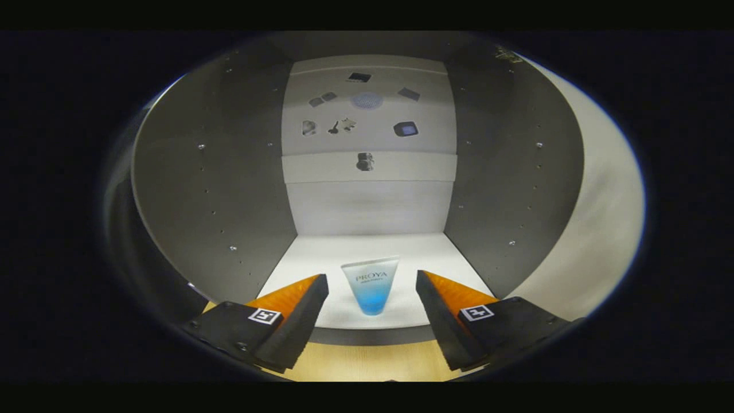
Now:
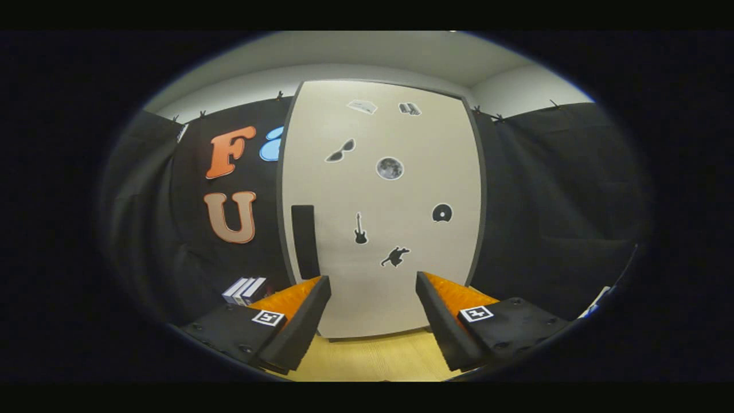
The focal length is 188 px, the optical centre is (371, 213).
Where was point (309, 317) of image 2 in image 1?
on the gripper
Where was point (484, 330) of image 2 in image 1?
on the gripper
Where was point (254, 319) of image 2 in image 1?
on the gripper
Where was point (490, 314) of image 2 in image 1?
on the gripper
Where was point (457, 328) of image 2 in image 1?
on the gripper
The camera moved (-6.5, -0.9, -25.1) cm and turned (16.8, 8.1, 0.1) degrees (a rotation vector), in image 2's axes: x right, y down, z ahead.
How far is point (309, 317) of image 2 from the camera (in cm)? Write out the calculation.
Match in image 1: it moves with the camera, so can't triangulate
Depth by eye ~ 9.2 cm
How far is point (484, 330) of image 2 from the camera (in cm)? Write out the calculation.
Match in image 1: it moves with the camera, so can't triangulate
Depth by eye ~ 5.5 cm
